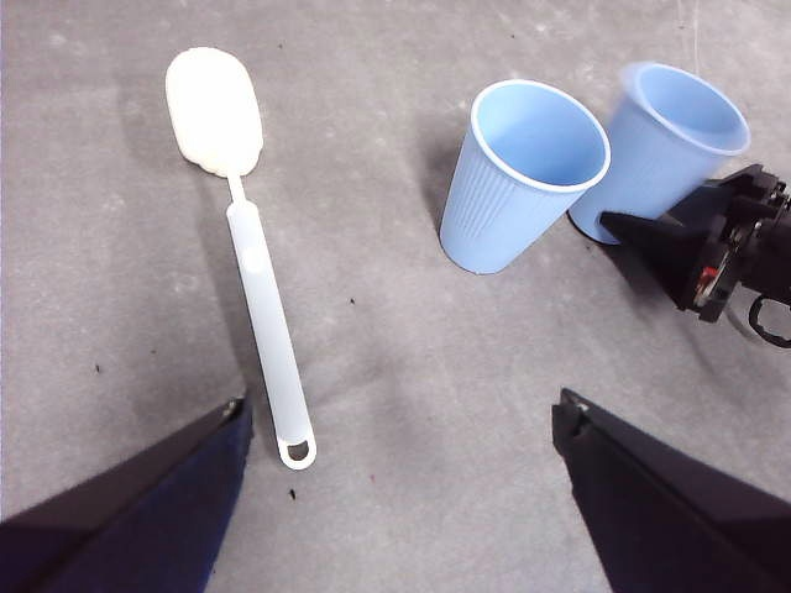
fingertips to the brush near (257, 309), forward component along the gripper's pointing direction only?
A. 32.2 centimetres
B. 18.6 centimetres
B
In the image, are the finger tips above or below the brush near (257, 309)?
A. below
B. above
A
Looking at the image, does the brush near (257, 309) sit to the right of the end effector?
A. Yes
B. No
B
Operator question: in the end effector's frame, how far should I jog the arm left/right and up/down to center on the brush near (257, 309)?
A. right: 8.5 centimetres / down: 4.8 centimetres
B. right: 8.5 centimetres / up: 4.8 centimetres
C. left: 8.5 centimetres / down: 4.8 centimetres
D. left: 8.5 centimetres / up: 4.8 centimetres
C
